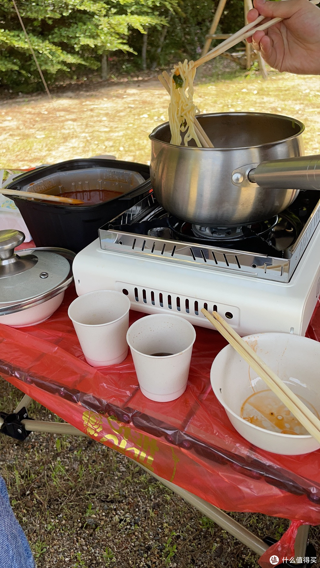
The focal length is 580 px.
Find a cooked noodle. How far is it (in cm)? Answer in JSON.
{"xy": [183, 106], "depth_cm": 68.7}
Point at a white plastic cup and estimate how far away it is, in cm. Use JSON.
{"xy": [163, 367], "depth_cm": 56.4}
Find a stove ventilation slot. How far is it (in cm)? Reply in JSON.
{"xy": [174, 304], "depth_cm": 65.5}
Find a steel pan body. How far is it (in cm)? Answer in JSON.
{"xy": [214, 168], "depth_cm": 61.4}
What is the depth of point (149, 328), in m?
0.625
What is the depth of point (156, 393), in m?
0.597
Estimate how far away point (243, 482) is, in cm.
55.0
